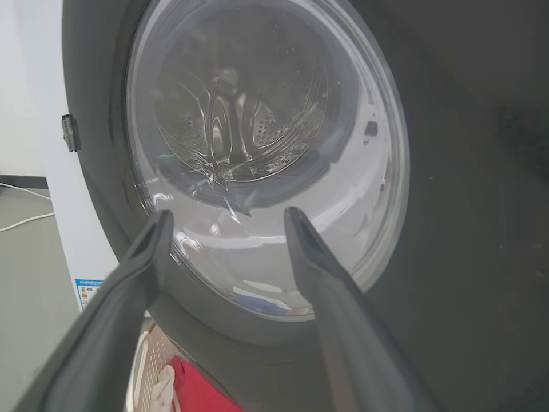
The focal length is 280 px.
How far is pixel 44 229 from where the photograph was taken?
0.793 metres

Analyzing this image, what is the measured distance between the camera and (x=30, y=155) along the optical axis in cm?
88.7

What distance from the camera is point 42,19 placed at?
283 millimetres

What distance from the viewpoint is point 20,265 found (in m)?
0.668

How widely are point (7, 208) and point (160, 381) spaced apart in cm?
85.2

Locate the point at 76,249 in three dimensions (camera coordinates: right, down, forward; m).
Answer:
(-0.354, 0.079, 0.465)

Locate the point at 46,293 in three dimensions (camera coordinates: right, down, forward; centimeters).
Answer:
(-55.3, 21.4, 62.0)

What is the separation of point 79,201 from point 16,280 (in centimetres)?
44.3

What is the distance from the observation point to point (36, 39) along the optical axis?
292mm

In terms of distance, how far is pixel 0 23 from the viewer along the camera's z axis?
2.205ft

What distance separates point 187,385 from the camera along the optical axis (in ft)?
1.533

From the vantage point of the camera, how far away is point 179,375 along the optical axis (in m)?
0.487

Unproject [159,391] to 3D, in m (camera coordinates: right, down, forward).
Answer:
(-0.191, 0.312, 0.454)

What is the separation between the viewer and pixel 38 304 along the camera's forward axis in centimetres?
58.9
